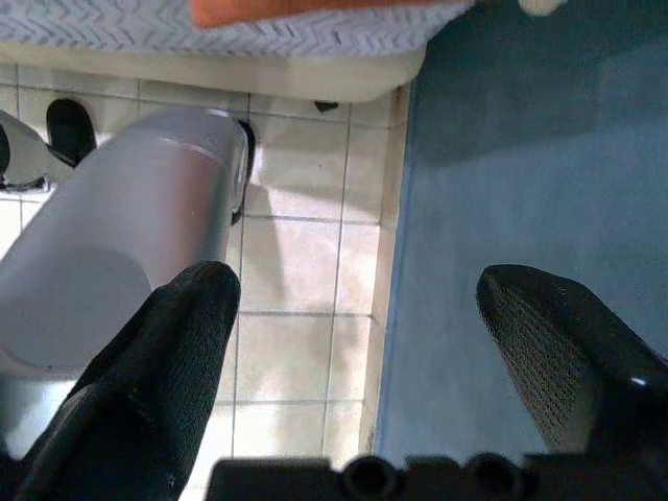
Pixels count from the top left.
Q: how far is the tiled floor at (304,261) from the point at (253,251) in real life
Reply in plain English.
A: I'd say 95 millimeters.
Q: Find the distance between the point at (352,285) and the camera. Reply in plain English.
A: Approximately 815 millimeters.
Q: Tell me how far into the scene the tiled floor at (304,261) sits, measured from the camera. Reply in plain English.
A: Around 780 millimeters.
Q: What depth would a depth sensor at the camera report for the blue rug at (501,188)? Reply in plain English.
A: Close to 469 millimeters.
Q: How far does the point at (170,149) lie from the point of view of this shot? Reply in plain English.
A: Maybe 214 millimeters.
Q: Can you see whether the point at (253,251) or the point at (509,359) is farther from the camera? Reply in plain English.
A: The point at (253,251) is the more distant one.
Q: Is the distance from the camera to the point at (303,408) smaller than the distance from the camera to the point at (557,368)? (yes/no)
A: No
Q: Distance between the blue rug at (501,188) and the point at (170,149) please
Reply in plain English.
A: Roughly 370 millimeters in a straight line.
